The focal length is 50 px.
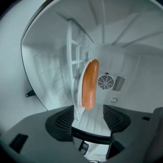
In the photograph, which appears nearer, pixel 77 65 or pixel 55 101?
pixel 77 65

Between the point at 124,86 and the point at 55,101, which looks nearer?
the point at 124,86

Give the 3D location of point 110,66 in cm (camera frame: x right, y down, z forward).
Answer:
(13.4, -7.2, 19.2)

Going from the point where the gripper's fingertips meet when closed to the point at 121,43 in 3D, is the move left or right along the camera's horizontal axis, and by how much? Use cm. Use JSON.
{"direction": "right", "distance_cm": 9.3}

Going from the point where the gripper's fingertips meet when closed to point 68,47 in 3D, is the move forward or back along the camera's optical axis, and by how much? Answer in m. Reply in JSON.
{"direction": "back", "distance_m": 0.043}

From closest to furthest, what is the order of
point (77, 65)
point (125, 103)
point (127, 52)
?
1. point (77, 65)
2. point (127, 52)
3. point (125, 103)

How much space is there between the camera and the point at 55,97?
25.5cm

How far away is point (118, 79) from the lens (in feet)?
0.660

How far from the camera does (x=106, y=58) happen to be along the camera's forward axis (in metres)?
0.183

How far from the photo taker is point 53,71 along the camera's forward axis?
0.727 ft

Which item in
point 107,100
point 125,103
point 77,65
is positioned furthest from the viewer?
point 107,100

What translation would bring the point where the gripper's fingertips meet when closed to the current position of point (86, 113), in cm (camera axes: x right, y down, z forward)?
(0.1, 14.4, 15.7)

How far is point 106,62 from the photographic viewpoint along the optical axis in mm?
192

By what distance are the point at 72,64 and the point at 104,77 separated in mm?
193

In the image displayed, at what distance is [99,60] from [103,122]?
0.328 m

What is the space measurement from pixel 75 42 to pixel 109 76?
21.1cm

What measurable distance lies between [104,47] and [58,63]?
0.758ft

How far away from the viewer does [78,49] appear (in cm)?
8.8

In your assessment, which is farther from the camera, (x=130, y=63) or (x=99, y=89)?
(x=99, y=89)

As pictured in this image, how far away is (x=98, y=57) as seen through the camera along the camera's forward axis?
7.78 inches

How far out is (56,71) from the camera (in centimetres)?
23.8

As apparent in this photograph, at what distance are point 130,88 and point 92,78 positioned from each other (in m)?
0.232

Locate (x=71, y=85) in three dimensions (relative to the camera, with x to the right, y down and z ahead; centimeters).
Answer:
(-2.0, 0.7, 9.7)

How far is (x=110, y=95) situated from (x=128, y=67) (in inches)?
7.83

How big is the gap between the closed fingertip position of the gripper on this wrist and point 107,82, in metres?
0.168

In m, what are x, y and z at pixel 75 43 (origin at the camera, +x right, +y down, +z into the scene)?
(-0.013, -0.067, 0.073)

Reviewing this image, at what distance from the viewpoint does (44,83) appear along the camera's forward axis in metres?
0.190
